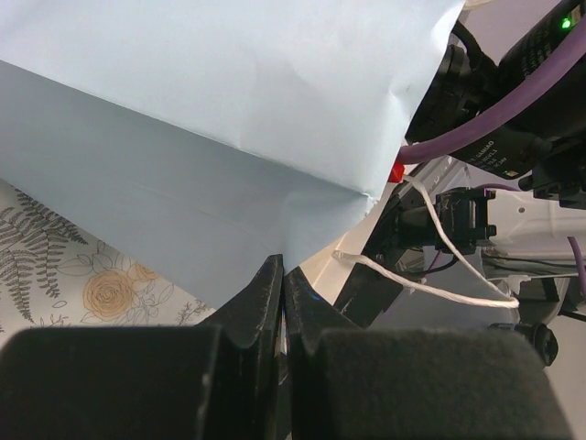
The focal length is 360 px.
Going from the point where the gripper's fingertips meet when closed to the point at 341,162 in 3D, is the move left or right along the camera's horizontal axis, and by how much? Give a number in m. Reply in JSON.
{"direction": "right", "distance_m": 0.018}

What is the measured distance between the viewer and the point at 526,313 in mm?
986

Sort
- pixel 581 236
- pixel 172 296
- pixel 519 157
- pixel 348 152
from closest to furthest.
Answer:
pixel 348 152
pixel 519 157
pixel 172 296
pixel 581 236

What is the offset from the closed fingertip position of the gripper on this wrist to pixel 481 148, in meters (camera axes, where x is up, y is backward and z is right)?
(0.062, -0.061, 0.117)

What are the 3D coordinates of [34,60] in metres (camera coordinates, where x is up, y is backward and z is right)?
(0.065, -0.141, -0.100)

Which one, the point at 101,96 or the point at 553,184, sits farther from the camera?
the point at 553,184

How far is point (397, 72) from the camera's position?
114 mm

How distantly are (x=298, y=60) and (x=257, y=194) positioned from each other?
0.047m

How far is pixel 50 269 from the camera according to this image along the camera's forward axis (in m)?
0.271

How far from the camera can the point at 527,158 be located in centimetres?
20.8

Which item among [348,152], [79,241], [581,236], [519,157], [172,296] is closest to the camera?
[348,152]

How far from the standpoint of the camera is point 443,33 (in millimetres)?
117

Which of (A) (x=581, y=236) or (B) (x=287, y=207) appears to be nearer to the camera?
(B) (x=287, y=207)

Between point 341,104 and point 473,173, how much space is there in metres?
0.759

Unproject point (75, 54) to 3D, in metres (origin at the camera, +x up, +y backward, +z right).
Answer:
(0.065, -0.137, -0.081)

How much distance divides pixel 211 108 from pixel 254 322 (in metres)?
0.073

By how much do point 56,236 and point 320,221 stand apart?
244 mm

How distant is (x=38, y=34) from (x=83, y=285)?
0.199 m

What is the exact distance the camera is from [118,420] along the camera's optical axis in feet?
0.094

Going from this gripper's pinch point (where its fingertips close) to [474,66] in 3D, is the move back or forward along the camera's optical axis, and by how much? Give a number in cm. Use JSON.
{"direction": "forward", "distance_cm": 4.7}

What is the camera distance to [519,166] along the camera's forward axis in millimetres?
213

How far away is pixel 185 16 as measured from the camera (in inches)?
5.00

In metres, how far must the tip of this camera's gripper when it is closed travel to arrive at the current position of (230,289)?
0.034

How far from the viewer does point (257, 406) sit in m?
0.059

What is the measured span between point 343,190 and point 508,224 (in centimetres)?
41.4

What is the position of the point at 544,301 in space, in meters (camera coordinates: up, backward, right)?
(-0.221, -1.009, 0.736)

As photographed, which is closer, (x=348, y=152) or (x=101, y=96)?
(x=348, y=152)
